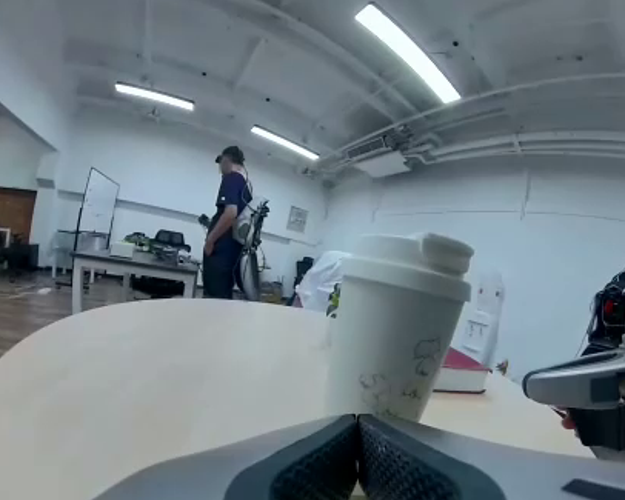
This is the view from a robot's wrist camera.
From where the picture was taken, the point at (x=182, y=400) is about 0.7 feet away.
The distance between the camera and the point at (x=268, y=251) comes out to 17.6 feet.
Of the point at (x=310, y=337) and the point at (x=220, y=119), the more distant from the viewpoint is the point at (x=220, y=119).
